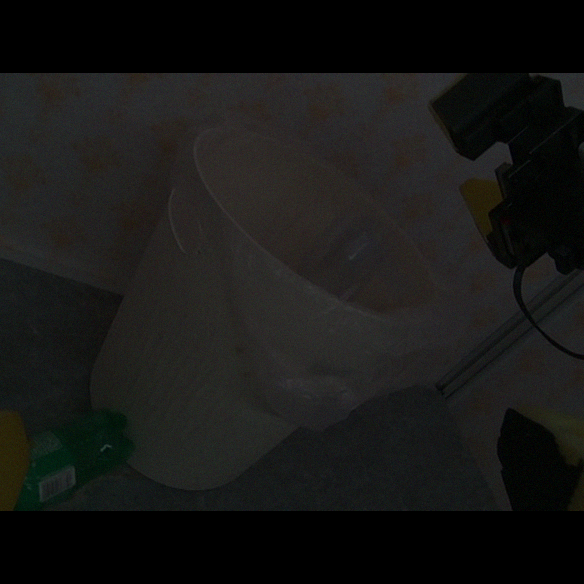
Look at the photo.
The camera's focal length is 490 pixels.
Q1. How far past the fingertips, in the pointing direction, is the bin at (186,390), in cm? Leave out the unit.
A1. 24.8

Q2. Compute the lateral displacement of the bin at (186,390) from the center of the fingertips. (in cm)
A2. 6.2 left

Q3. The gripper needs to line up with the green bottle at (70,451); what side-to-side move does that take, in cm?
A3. 15.9 left

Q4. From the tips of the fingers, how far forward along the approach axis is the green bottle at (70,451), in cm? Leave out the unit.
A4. 22.1

